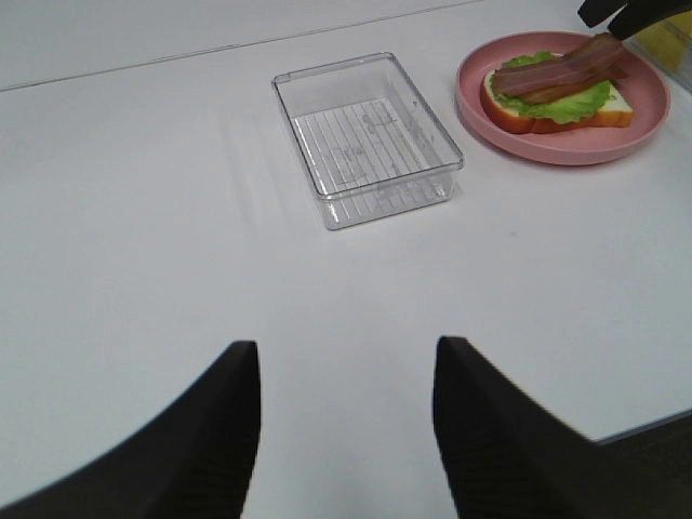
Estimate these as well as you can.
Does the gap between the lens and point (x=36, y=157) exceed 100 cm? -> nope
Need to know how much deeper point (x=444, y=112) is than point (x=92, y=255). Roughly is fine. Answer in a sentence. -> From the camera, point (x=444, y=112) is more distant than point (x=92, y=255) by 11 cm.
Is it the case that point (x=470, y=44) lies farther from the camera than point (x=305, y=444)? -> yep
How far is point (x=353, y=24) from me, looking through this camera? Roughly is fine. Answer in a sentence. -> The distance between the lens and point (x=353, y=24) is 71 cm.
Is the gap between the camera and point (x=468, y=92) smaller than 94 cm? -> yep
Say how far point (x=470, y=44) is from point (x=353, y=24). Roughly is fine. Answer in a sentence. -> Measured in 3D, the distance from point (x=470, y=44) to point (x=353, y=24) is 16 cm.
